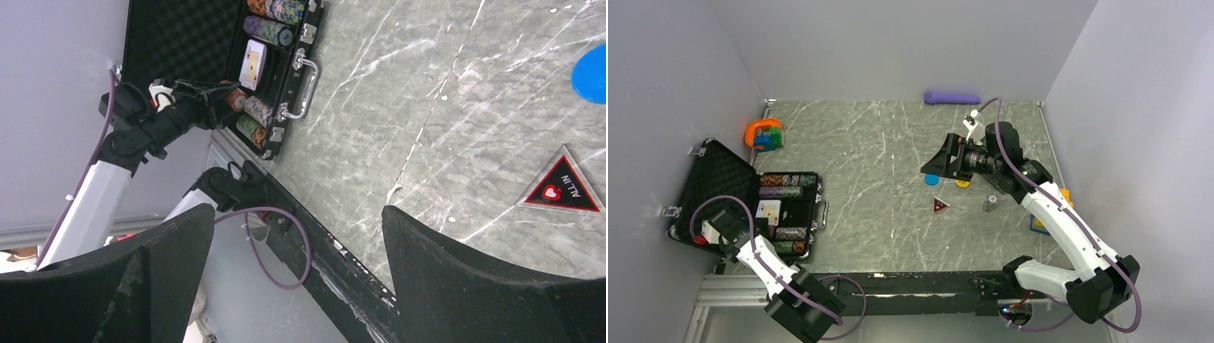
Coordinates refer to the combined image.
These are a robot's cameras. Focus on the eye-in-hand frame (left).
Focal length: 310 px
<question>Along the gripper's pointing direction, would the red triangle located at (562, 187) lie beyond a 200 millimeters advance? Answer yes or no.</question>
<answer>no</answer>
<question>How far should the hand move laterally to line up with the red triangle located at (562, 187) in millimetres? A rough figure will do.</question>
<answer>right 237</answer>
